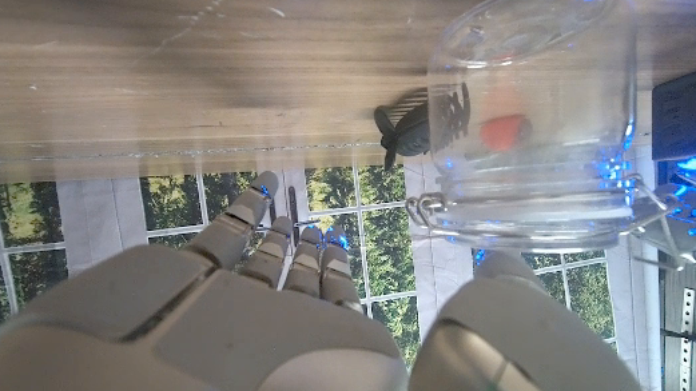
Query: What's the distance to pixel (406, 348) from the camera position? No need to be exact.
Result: 66 centimetres
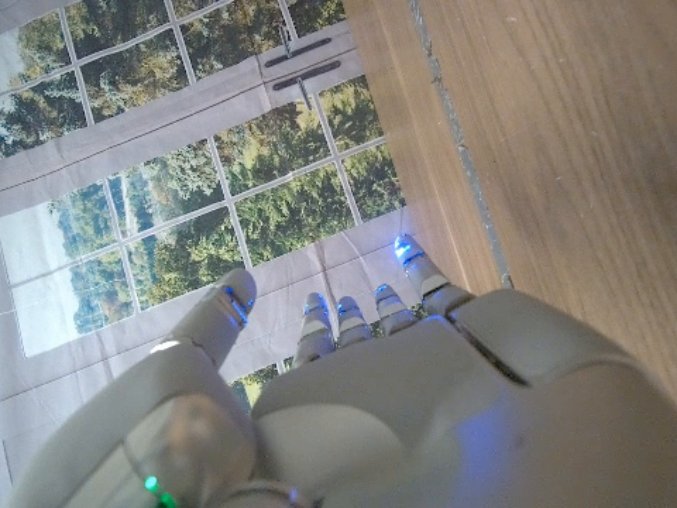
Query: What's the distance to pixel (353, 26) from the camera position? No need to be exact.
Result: 53 centimetres
